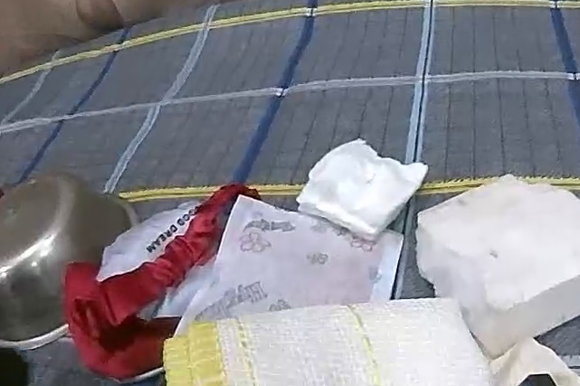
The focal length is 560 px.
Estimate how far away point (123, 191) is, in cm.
35.2
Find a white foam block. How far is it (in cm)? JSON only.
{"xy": [520, 258], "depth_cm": 21.2}
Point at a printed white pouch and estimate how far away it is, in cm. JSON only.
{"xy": [299, 262], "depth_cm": 24.1}
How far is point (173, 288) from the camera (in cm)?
24.3
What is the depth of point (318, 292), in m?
0.237
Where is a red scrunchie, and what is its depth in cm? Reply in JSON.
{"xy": [131, 298], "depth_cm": 22.9}
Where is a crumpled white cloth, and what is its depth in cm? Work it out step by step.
Location: (362, 181)
Edges: (313, 166), (406, 207)
Apparent size = √((406 − 313)² + (207 − 166)²) = 102 px
True size ≈ 5.1 cm
Depth = focal length × true size ÷ apparent size = 560 × 5.1 ÷ 102 = 28.0 cm
